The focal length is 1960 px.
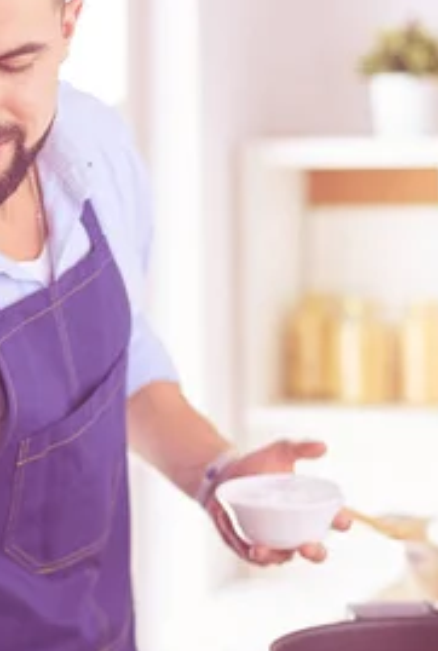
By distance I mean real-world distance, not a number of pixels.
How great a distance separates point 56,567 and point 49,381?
0.21 m

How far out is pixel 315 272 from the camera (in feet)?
16.3

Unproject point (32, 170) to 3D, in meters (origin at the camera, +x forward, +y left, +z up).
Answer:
(2.36, 0.22, 0.19)

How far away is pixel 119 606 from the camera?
2358 mm

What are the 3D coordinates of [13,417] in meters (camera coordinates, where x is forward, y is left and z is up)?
(2.10, 0.22, -0.10)

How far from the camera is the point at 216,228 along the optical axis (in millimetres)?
4561

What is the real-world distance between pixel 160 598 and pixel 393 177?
120 centimetres

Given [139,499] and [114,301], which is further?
[139,499]

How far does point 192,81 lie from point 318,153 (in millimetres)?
358

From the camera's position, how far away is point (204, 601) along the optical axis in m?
4.54

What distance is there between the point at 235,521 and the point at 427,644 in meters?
0.27

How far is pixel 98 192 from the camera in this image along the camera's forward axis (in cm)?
247

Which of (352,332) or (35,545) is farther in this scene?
(352,332)

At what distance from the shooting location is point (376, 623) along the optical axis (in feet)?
6.77

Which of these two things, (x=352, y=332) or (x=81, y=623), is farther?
(x=352, y=332)

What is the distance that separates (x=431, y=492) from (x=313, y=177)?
33.6 inches

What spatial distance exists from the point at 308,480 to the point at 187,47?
7.64 feet

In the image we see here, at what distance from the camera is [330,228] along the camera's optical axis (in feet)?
16.2

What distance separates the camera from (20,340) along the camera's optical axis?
7.02ft

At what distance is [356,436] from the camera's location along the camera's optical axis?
476 cm

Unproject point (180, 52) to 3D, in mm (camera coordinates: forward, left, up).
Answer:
(4458, 88, 618)
